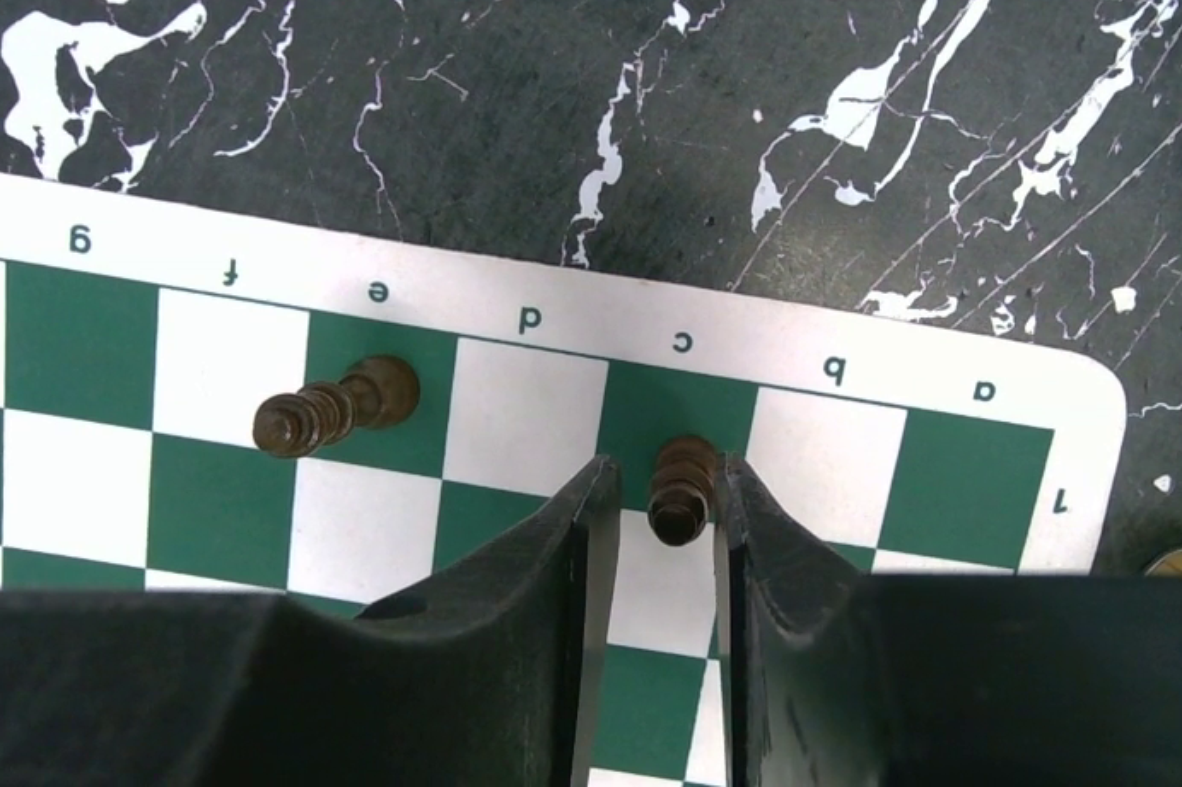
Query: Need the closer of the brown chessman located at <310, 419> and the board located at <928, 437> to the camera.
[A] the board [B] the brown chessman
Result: B
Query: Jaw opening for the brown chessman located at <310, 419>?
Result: 1.2 centimeters
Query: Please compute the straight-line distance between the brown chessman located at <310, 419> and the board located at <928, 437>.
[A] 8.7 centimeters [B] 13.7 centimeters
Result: B
